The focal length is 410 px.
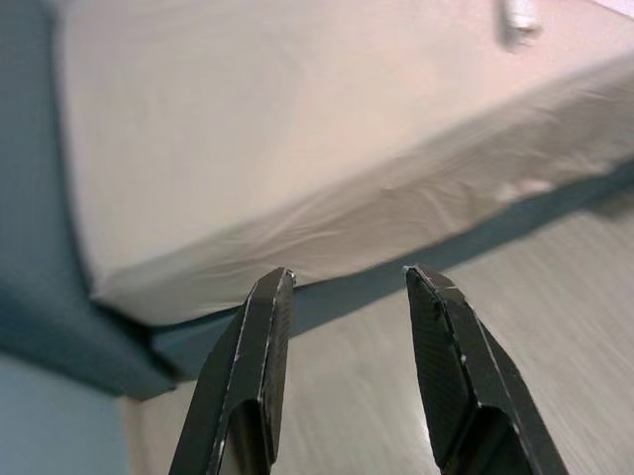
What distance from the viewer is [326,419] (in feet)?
2.719

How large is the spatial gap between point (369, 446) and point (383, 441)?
31mm

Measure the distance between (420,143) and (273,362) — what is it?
578 mm

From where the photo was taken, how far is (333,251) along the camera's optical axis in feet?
2.227

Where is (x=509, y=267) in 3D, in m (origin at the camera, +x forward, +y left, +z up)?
(0.935, -0.443, -0.074)

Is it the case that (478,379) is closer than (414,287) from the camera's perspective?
Yes

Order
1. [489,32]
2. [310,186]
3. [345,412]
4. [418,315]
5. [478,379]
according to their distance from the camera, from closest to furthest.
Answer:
[478,379] → [418,315] → [310,186] → [489,32] → [345,412]

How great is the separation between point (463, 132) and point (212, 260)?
430 millimetres

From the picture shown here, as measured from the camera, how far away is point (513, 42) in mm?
689

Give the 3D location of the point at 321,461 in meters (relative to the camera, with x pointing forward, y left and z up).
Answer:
(0.791, -0.003, -0.447)

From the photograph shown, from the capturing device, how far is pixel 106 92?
80.2cm

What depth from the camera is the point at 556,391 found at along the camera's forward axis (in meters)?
0.795

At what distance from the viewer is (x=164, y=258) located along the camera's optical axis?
0.593 metres

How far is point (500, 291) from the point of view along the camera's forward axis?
91.4 centimetres

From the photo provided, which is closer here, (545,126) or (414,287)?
(414,287)

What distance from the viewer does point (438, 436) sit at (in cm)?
8.1

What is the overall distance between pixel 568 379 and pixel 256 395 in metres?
0.936
